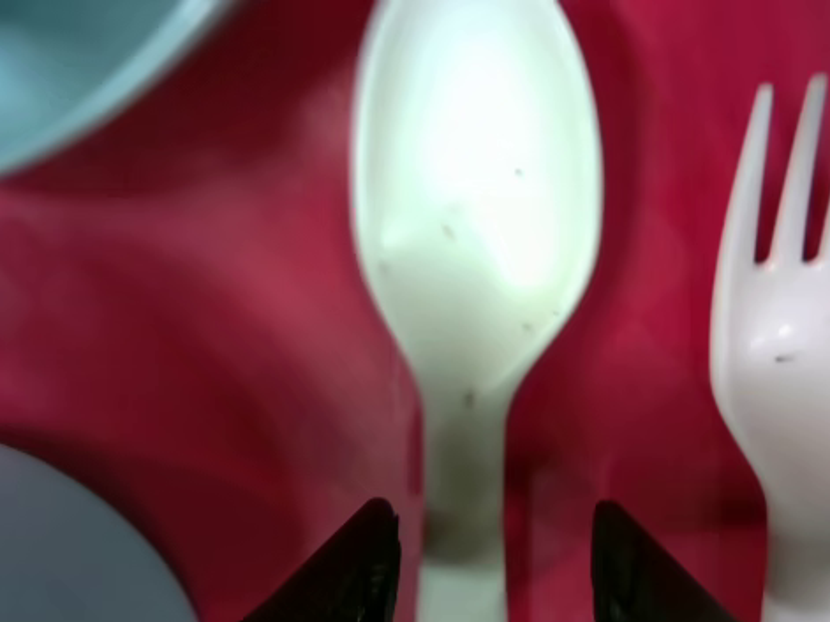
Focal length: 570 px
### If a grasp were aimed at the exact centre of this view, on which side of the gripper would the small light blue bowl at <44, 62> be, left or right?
left

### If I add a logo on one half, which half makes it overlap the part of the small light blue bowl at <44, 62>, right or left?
left

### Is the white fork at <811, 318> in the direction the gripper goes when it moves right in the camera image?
yes

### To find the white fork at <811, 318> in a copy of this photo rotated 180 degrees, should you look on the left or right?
left

